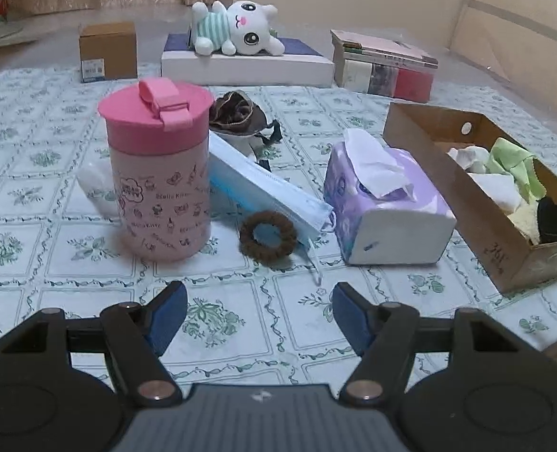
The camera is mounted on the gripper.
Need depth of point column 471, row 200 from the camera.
The image puts point column 471, row 200 at a depth of 35.6 cm.
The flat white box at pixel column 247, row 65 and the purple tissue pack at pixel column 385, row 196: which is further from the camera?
Of the two, the flat white box at pixel column 247, row 65 and the purple tissue pack at pixel column 385, row 196, the farther is the flat white box.
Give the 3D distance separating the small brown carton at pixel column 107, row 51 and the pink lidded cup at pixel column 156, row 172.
Measured in 3D, the distance from the small brown carton at pixel column 107, row 51 to the pink lidded cup at pixel column 156, row 172 is 52.8 cm.
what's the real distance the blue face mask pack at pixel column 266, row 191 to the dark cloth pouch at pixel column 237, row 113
The dark cloth pouch at pixel column 237, row 113 lies at a distance from the blue face mask pack at pixel column 266, row 191 of about 16.1 cm.
